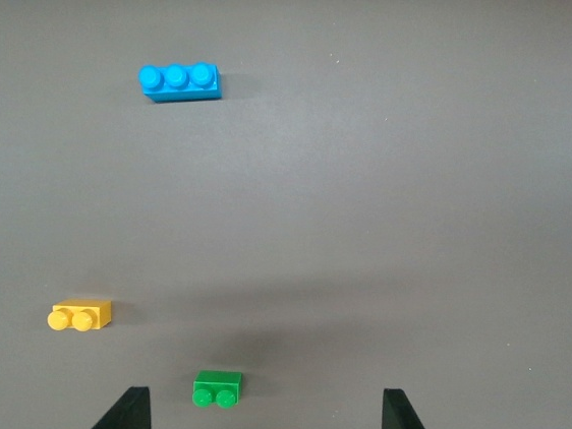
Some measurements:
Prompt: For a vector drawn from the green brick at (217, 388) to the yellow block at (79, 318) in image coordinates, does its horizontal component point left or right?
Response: Left.

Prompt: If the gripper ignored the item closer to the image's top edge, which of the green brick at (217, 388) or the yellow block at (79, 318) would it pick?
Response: The green brick.

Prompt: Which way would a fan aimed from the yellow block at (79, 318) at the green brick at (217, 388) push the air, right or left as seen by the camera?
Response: Right.

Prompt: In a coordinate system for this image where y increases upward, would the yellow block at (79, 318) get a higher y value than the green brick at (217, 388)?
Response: Yes.

